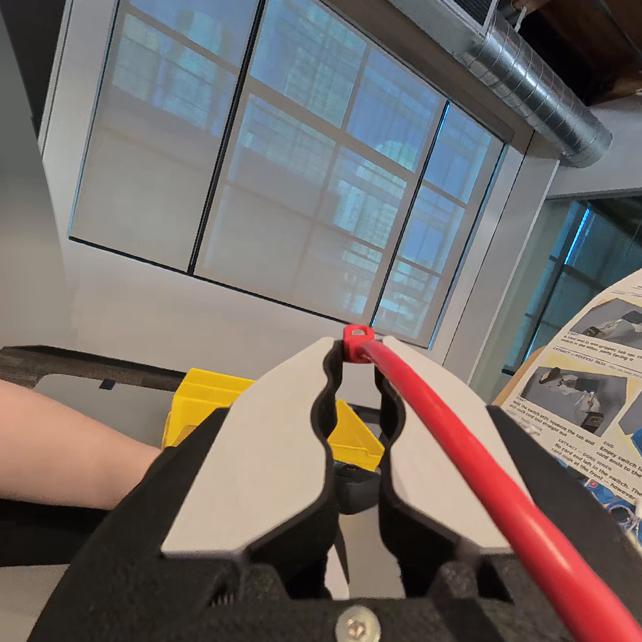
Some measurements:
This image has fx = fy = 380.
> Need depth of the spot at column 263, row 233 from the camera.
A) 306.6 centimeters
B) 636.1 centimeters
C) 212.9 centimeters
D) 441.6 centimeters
A) 306.6 centimeters
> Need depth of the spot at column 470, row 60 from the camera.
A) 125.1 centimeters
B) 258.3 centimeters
B) 258.3 centimeters
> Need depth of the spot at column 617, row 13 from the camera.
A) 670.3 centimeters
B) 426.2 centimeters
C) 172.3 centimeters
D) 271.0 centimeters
D) 271.0 centimeters
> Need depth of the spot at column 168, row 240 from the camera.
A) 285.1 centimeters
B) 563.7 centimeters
A) 285.1 centimeters
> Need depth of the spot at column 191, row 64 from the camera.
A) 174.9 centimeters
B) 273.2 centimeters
B) 273.2 centimeters
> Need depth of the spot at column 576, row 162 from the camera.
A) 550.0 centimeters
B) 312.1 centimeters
B) 312.1 centimeters
